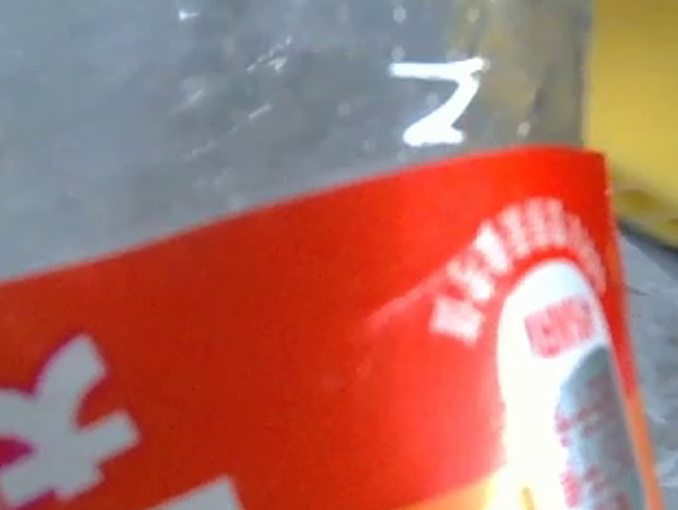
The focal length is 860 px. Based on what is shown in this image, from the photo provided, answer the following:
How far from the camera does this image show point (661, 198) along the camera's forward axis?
138mm

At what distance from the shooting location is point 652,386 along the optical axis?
50.9cm

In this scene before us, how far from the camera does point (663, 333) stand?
54.6 cm

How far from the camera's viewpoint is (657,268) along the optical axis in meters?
0.59

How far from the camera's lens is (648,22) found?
139 millimetres

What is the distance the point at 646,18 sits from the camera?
5.46 inches

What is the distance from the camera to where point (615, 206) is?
0.15 m

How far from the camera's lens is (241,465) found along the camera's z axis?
51 mm

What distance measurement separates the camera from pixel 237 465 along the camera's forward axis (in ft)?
0.17
